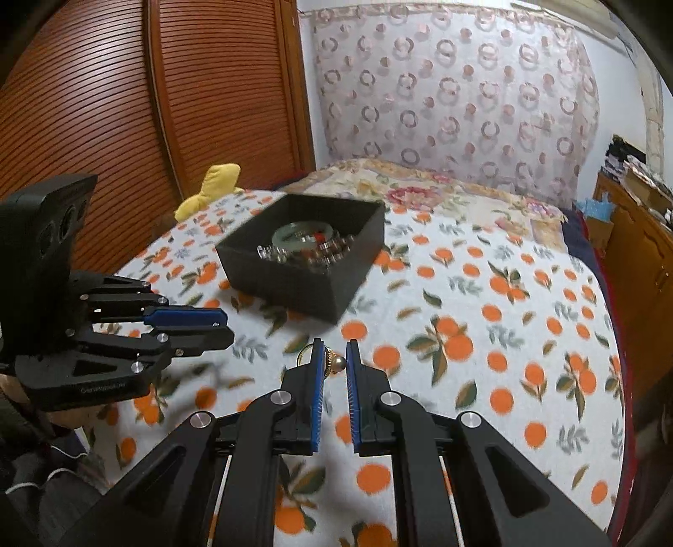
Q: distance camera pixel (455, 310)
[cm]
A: 21.7 centimeters.
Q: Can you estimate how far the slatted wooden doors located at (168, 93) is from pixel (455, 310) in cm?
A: 102.8 centimeters.
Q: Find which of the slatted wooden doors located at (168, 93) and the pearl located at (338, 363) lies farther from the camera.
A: The slatted wooden doors.
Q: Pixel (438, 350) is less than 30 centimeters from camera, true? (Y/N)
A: Y.
